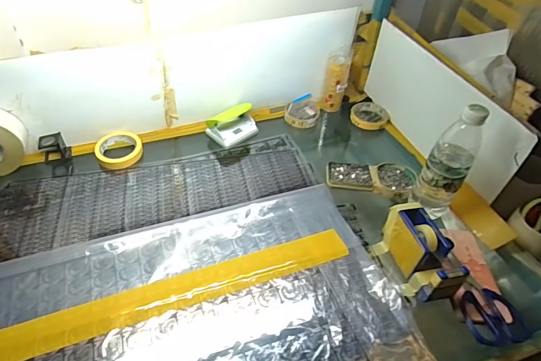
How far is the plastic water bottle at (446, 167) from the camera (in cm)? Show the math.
Opposite edges: (479, 104), (426, 211)
Actual span ≈ 20.0 cm
Span in pixels = √((479 − 426)² + (211 − 104)²) = 119 px
Focal length ≈ 370 px
Depth = focal length × actual span / span in pixels = 370 × 20.0 / 119 = 62.2 cm
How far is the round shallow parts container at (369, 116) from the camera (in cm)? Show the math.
Opposite edges: (349, 116), (389, 116)
Actual span ≈ 9.7 cm
Span in pixels = 389 − 349 = 40 px
Depth = focal length × actual span / span in pixels = 370 × 9.7 / 40 = 89.7 cm
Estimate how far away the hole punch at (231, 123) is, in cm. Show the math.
Opposite edges: (205, 130), (252, 107)
Actual span ≈ 12.0 cm
Span in pixels = √((252 − 205)² + (130 − 107)²) = 52 px
Depth = focal length × actual span / span in pixels = 370 × 12.0 / 52 = 85.4 cm
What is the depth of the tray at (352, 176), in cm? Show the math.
Opposite edges: (326, 174), (372, 178)
Actual span ≈ 9.4 cm
Span in pixels = √((372 − 326)² + (178 − 174)²) = 46 px
Depth = focal length × actual span / span in pixels = 370 × 9.4 / 46 = 75.6 cm
